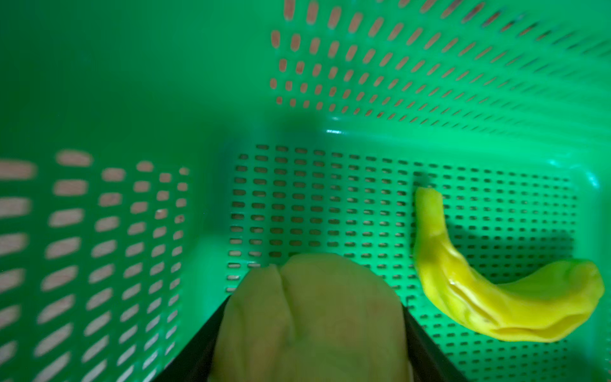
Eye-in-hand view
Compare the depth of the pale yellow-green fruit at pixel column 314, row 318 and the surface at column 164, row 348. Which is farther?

The surface at column 164, row 348.

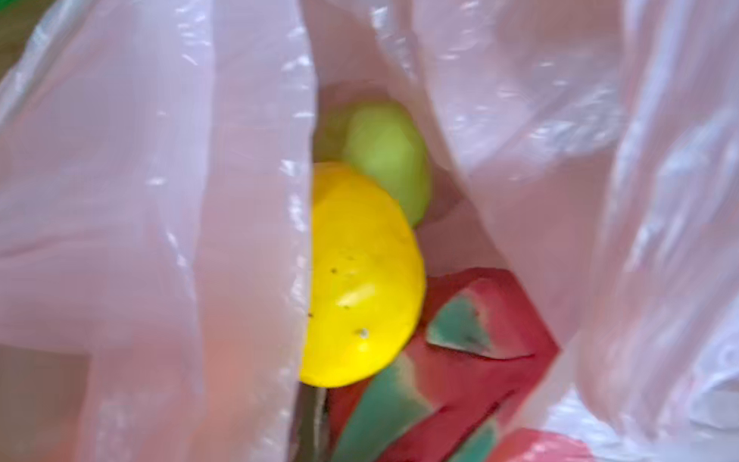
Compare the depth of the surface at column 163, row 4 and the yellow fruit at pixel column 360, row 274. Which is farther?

The yellow fruit at pixel column 360, row 274.

